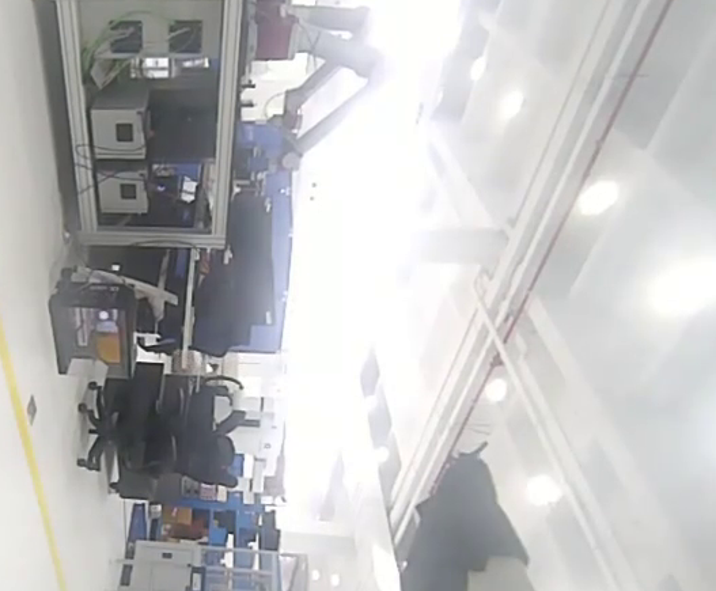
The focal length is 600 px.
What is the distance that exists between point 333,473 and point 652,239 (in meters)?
3.38

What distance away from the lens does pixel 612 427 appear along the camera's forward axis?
6280 millimetres

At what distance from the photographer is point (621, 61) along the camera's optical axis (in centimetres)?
644.9

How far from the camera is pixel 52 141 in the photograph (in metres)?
3.00

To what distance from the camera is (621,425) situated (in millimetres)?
6209

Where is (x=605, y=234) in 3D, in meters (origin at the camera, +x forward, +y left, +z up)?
(6.664, -1.977, 0.393)

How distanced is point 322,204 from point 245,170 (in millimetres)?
2429

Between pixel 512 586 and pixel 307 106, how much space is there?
4209 millimetres

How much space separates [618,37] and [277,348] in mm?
3969

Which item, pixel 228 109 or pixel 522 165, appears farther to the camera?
pixel 522 165

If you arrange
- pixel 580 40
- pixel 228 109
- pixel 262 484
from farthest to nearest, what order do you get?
pixel 580 40, pixel 262 484, pixel 228 109

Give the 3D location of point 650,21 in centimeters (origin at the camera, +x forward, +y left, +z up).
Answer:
(634.8, -199.6, 193.4)

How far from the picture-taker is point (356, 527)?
6748 millimetres

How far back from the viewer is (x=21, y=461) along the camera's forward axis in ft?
8.06

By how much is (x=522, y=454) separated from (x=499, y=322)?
1.39 m

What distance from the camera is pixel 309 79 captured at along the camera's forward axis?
403.6 centimetres

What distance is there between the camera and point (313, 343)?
21.100 ft

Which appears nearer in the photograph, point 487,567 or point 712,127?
point 487,567

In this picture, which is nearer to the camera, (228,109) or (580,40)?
(228,109)

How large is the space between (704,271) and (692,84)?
1414 millimetres

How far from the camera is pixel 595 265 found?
668.8 centimetres

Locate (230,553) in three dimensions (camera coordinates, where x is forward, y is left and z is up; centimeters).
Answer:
(557.3, 116.2, -250.8)

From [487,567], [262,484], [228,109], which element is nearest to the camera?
[487,567]
